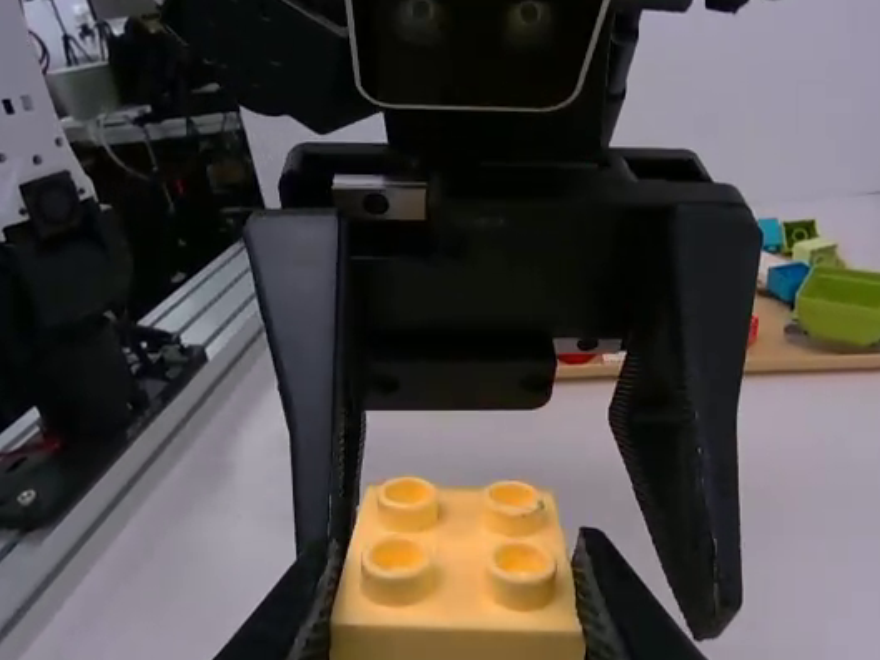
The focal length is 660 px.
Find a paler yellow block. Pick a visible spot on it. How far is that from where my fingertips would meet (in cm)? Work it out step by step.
Where the fingertips would meet: at (459, 572), depth ~ 9.5 cm
Paler yellow block: at (454, 624), depth ~ 8.0 cm
Ahead = object depth - fingertip depth = 8.0 - 9.5 = -1.5 cm
Right of the fingertips ~ -0.1 cm
Down from the fingertips ~ 0.1 cm
Distance = sqrt(ahead**2 + right**2 + down**2) = sqrt((-1.5)**2 + (-0.1)**2 + 0.1**2) = 1.5 cm
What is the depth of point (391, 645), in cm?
7.9
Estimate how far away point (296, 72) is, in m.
0.219
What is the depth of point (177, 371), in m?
0.508
